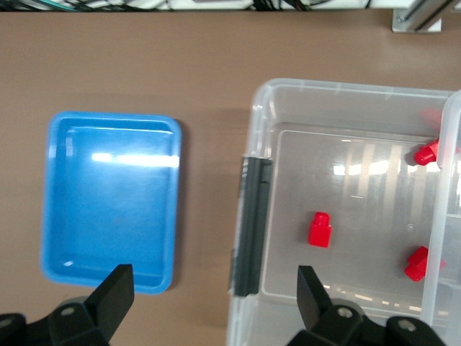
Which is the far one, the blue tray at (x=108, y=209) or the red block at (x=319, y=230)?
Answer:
blue tray
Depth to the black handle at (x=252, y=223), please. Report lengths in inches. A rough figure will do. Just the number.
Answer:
14
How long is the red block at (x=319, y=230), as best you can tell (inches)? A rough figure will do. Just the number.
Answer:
2
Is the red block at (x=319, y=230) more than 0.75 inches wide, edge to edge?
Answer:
Yes
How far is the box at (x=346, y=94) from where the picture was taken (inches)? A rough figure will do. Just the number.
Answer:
14
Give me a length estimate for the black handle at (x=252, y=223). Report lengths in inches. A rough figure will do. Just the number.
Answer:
7
